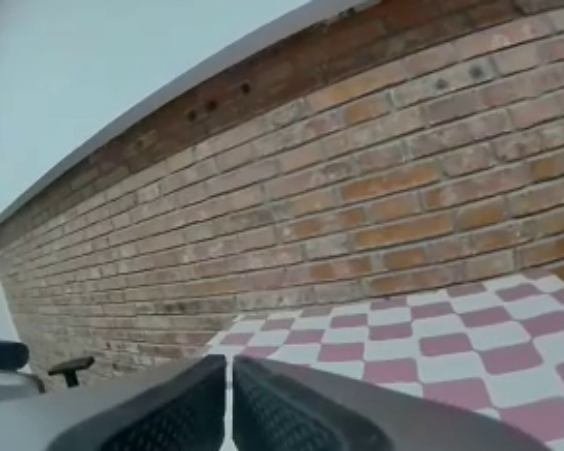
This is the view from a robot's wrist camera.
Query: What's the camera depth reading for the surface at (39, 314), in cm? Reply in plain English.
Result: I'd estimate 145.2 cm.
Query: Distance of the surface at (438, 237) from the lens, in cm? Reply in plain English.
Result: The surface at (438, 237) sits about 64.3 cm away.
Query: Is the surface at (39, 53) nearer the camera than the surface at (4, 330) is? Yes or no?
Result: Yes.
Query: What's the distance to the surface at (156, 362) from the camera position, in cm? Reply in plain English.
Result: About 105.4 cm from the camera.
